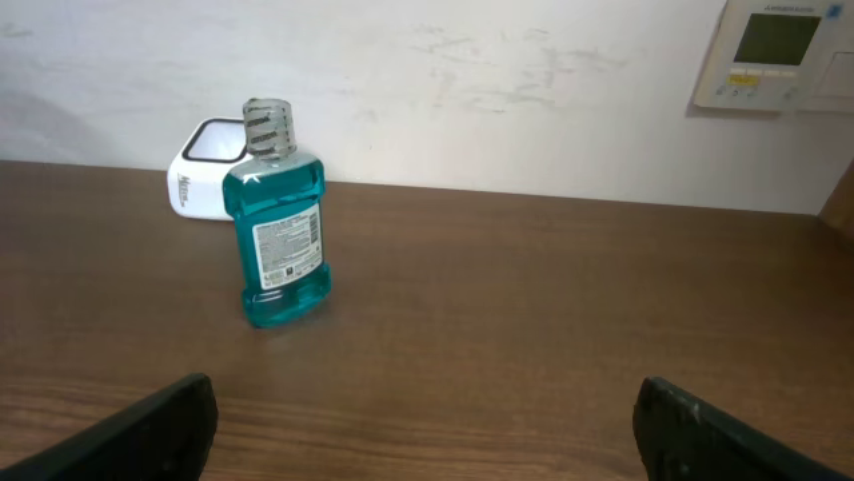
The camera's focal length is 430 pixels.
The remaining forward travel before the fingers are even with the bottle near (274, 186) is 8.7 in.
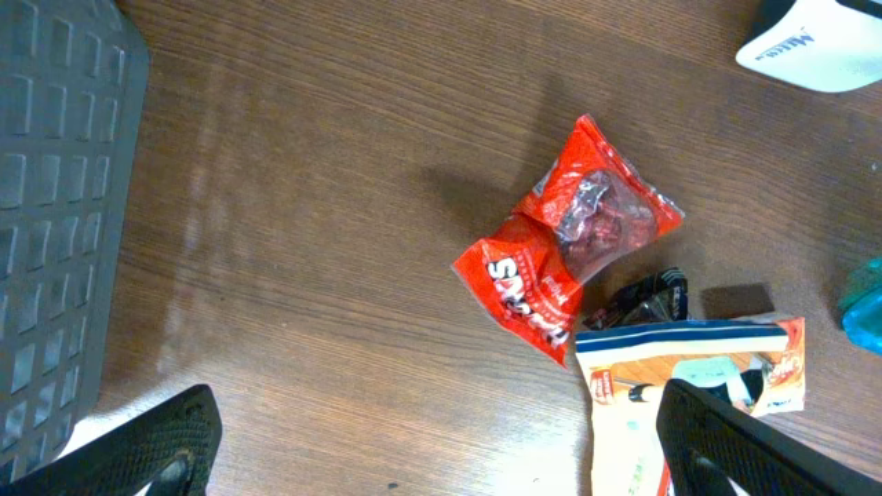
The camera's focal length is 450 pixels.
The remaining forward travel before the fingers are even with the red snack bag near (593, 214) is 8.5 in.
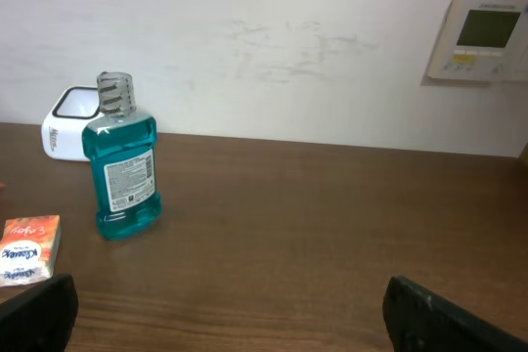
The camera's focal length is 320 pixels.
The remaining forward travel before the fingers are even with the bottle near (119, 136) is 8.7 in.
